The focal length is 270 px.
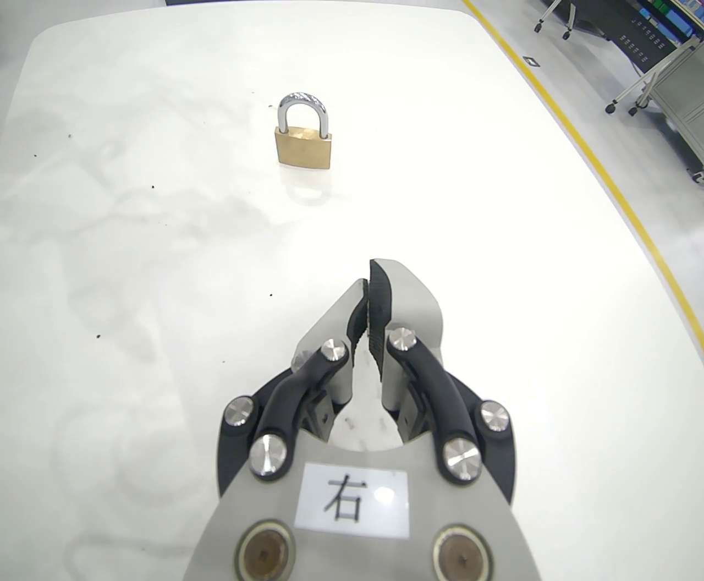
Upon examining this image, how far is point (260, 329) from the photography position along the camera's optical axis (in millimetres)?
171

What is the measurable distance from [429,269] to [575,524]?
198mm

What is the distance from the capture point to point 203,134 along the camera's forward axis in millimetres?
221

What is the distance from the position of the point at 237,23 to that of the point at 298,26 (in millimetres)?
72

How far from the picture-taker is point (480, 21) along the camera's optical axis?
1.996 metres

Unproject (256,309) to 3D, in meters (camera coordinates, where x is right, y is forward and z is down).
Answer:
(-0.069, 0.175, 0.023)

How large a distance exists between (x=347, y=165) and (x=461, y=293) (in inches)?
5.73

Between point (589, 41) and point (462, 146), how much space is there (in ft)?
12.522

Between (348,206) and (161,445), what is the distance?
0.666 ft

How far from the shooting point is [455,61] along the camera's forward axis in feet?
1.049

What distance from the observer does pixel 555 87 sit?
183.2 centimetres

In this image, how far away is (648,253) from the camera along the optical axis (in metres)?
1.386

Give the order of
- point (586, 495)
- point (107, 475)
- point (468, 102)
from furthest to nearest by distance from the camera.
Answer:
point (468, 102), point (586, 495), point (107, 475)

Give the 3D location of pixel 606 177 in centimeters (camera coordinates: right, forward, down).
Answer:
(154.9, 156.6, -61.3)

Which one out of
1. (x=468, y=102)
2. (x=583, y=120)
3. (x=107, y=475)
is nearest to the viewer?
(x=107, y=475)

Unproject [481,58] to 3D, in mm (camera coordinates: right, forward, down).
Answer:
(162, 333, -288)

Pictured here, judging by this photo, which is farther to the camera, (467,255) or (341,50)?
(341,50)

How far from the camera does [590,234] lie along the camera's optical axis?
0.248 meters

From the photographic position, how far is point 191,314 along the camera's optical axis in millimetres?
167

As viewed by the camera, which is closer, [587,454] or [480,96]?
[587,454]

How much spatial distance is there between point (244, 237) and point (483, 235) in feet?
0.644

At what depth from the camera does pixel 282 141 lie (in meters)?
0.206

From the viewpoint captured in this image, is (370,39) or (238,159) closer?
(238,159)
